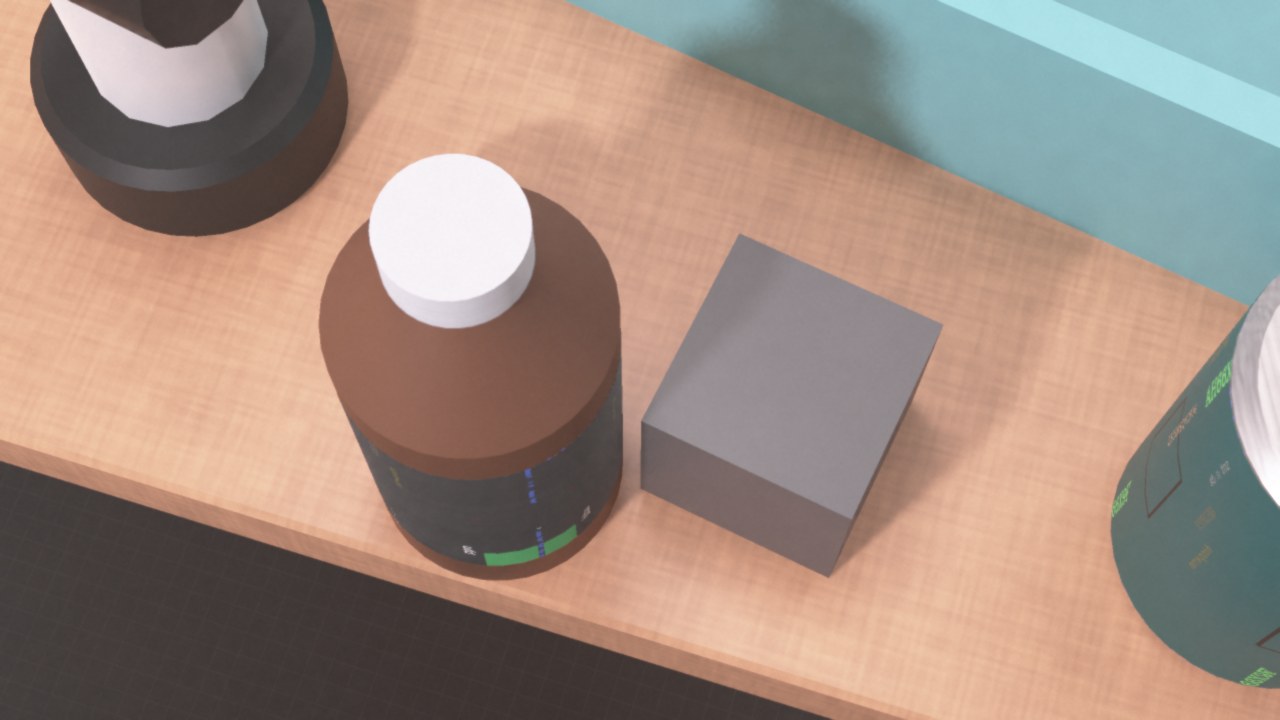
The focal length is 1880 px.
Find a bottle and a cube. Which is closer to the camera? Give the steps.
Bottle: at (479, 367), depth ≈ 36.2 cm
Cube: at (783, 403), depth ≈ 42.8 cm
Compare the depths: 36.2 < 42.8
Closer: bottle
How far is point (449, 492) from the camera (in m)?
0.398
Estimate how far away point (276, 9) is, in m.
0.485
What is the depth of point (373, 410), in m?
0.375
